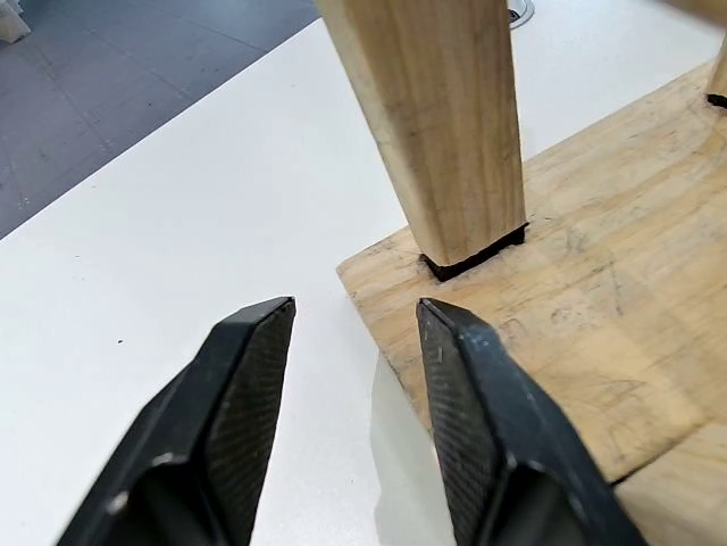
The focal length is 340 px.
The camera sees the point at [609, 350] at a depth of 11 cm.
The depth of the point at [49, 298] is 22 cm.
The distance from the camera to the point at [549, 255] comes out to 13 cm.
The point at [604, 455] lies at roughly 9 cm from the camera.
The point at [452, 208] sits 12 cm from the camera.
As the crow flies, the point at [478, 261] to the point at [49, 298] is 26 cm.
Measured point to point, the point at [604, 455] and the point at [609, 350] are 3 cm apart.
